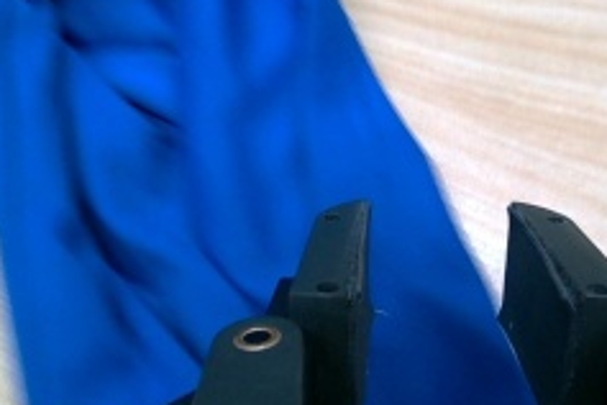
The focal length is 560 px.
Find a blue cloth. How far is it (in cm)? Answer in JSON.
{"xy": [170, 134], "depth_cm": 15.5}
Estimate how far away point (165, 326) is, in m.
0.108
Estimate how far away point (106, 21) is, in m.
0.178
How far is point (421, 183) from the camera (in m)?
0.146
